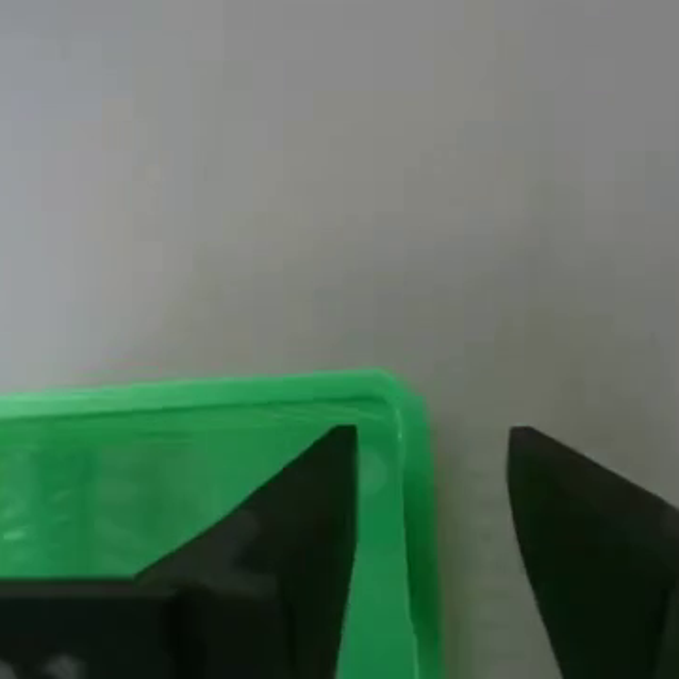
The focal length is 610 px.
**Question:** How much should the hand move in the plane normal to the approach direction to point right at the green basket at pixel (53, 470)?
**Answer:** 10.0 centimetres to the left and 3.4 centimetres down

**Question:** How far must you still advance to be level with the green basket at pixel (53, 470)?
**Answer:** 4.8 centimetres

